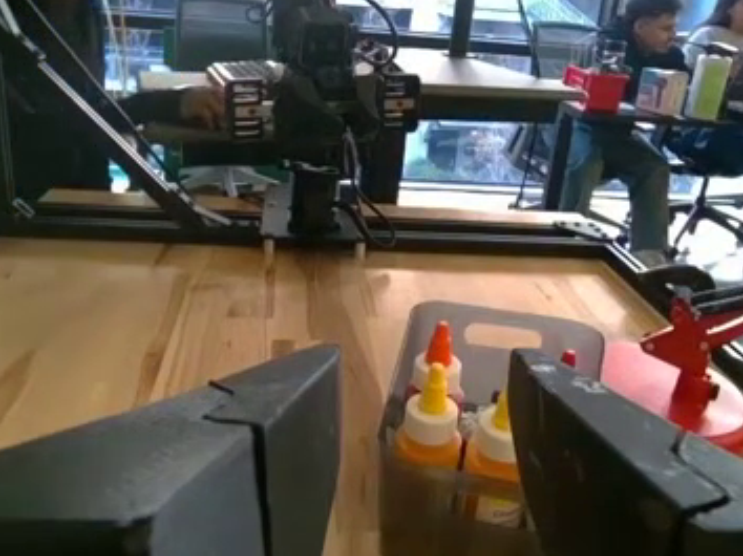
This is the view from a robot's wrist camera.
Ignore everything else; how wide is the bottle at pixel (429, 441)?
2.8 centimetres
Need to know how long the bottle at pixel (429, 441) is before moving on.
5.2 centimetres
